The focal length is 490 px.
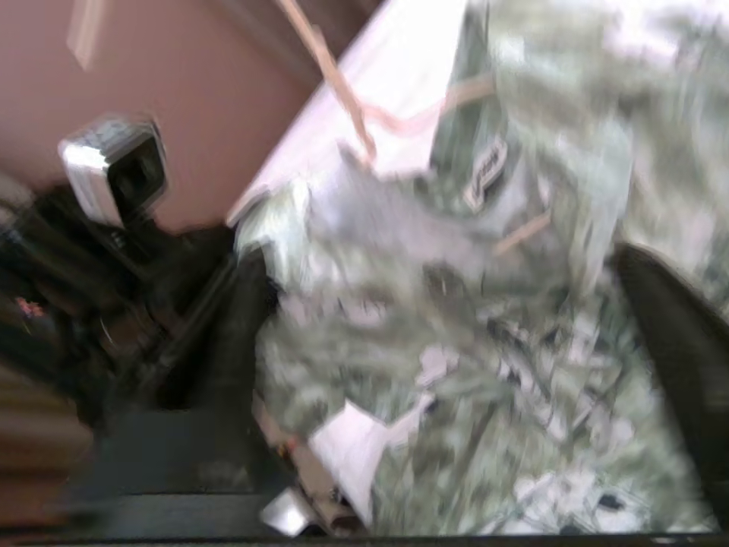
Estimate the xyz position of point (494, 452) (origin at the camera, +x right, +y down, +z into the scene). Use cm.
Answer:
(13.4, 18.3, 48.8)

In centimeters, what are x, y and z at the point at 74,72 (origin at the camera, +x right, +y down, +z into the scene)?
(-73.2, -51.1, 130.8)

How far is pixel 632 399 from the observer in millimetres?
430

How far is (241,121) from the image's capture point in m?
1.644

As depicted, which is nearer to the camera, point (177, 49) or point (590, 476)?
point (590, 476)

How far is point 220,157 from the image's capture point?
1662mm

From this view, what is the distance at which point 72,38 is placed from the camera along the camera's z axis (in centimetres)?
126.8

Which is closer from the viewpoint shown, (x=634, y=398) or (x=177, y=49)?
(x=634, y=398)

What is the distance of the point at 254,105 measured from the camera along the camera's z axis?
1.646 meters

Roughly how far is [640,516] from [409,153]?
0.540 metres

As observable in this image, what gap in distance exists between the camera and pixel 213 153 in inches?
64.68

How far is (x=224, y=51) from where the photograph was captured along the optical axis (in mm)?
1522

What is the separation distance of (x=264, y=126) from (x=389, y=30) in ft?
3.031

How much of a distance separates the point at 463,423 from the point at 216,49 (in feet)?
4.617

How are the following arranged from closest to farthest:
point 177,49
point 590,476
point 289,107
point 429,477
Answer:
point 590,476, point 429,477, point 177,49, point 289,107

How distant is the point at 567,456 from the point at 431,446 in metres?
0.149

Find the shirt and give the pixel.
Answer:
(531, 343)

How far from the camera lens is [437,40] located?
775 millimetres
